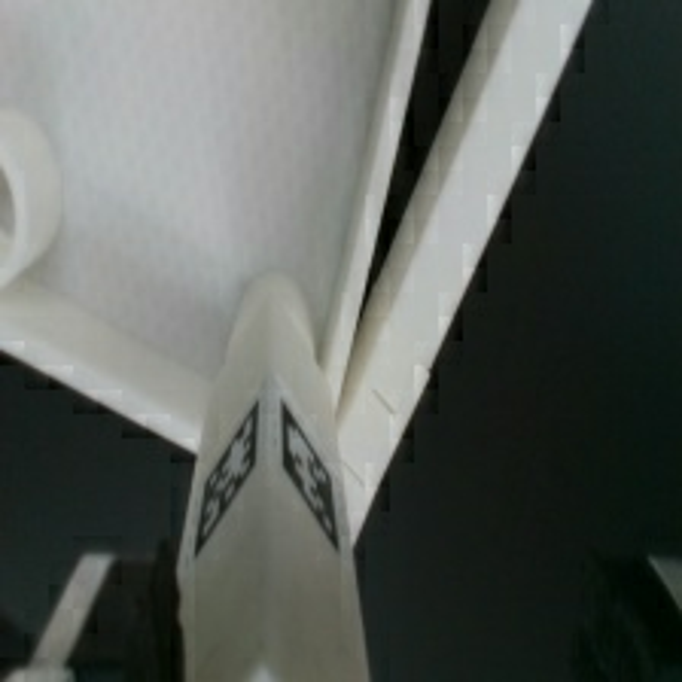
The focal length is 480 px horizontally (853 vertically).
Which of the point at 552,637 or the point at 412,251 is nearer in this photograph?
the point at 412,251

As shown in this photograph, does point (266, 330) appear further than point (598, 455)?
No

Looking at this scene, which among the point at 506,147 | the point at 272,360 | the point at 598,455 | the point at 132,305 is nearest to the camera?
the point at 272,360

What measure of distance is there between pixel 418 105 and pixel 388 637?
5.66 inches

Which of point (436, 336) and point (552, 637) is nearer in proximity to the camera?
point (436, 336)

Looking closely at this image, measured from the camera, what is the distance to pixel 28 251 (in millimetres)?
172

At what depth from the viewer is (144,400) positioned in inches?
7.24

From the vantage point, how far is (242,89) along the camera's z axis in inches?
7.18

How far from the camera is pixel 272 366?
0.126 meters

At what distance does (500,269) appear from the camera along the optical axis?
0.679 ft

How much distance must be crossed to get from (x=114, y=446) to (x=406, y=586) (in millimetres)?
138

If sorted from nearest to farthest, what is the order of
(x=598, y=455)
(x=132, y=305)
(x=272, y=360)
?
(x=272, y=360) < (x=132, y=305) < (x=598, y=455)

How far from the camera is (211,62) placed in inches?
7.08

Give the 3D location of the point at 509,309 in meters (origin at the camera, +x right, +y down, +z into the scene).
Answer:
(0.072, -0.007, 0.211)

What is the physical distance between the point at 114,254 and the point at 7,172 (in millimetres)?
38

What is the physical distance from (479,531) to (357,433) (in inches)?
3.22

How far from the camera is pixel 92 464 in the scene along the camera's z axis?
21.0 centimetres

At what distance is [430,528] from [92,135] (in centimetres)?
17.1

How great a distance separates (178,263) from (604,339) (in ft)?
0.611

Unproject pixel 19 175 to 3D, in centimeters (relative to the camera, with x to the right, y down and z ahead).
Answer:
(-11.2, -3.1, 16.6)

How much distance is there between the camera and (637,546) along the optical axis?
0.790 ft

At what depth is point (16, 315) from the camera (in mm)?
182

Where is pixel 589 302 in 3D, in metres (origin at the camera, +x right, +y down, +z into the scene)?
(0.108, -0.008, 0.214)
